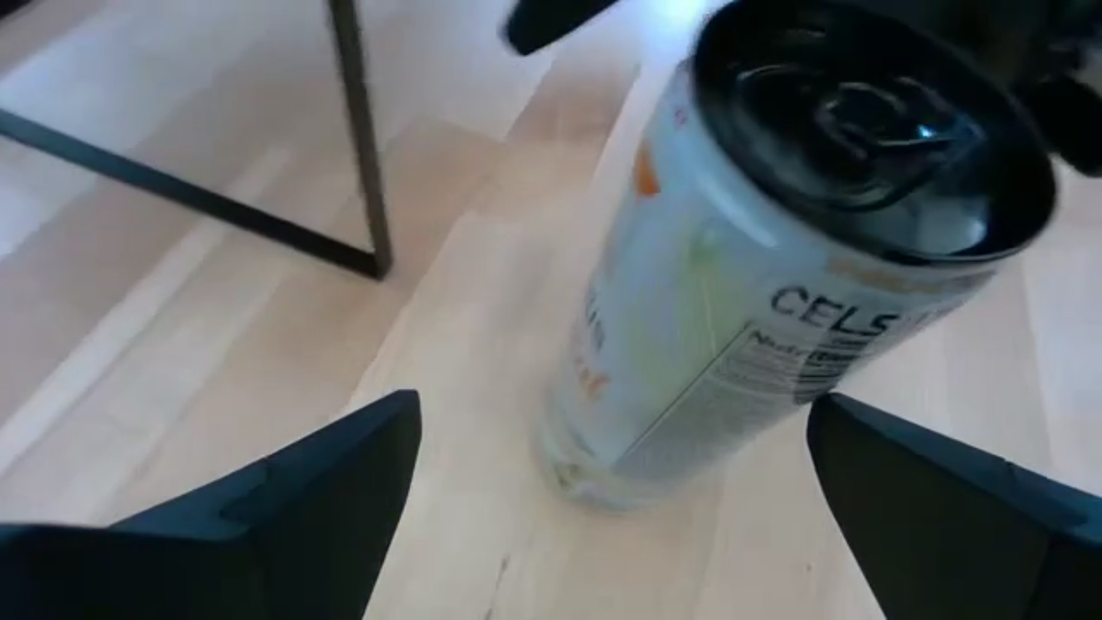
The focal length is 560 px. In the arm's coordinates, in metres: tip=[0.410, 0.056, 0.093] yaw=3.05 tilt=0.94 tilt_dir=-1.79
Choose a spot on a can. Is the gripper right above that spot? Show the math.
Can: at (724, 293)
Where the gripper would land: (535, 527)
Error right in the picture ~ 0.016 m
Error up in the picture ~ 0.014 m
Picture right, in the arm's axes = (cos(yaw), sin(yaw)) = (cos(3.05), sin(3.05)) = (-0.996, 0.091)
Picture up, in the arm's axes = (-sin(yaw), cos(yaw)) = (-0.091, -0.996)
Move = error right * picture right + error up * picture up = 0.016 * (-0.996, 0.091) + 0.014 * (-0.091, -0.996) = (-0.017, -0.012) m
Goal = tip + move = (0.410, 0.056) + (-0.017, -0.012) = (0.393, 0.044) m
Length of the move = sqrt((-0.017)**2 + (-0.012)**2) = 0.021 m
Lined up (within 0.02 m)? 0.021 >= 0.02, so no
